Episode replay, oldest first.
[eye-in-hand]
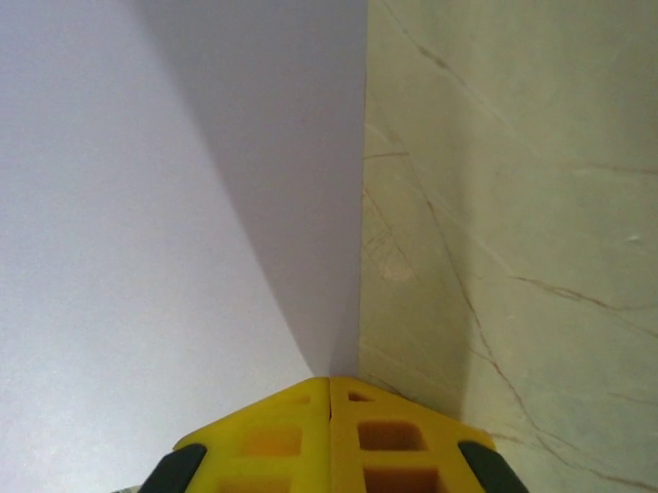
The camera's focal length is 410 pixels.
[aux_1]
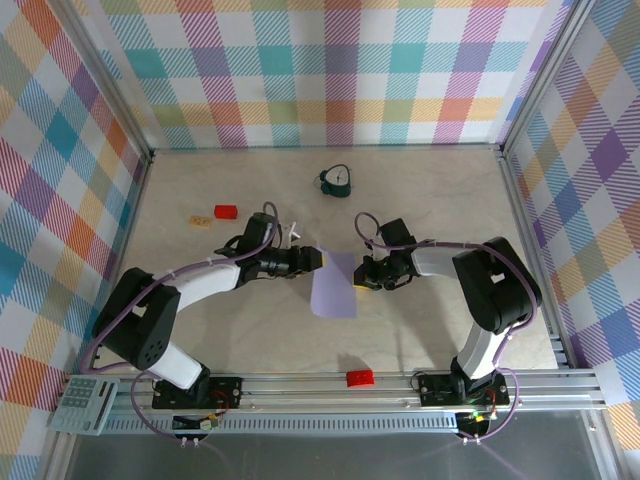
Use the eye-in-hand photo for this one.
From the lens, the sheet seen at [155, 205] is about 8.4 centimeters away.
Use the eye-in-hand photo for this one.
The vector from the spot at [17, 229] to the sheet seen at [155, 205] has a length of 3.8 centimeters.
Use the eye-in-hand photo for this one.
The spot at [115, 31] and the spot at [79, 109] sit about 1.7 centimeters from each other.
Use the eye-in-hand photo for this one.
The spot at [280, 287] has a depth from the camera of 8.4 centimeters.
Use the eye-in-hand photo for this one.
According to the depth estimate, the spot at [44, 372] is 11.0 centimeters from the camera.
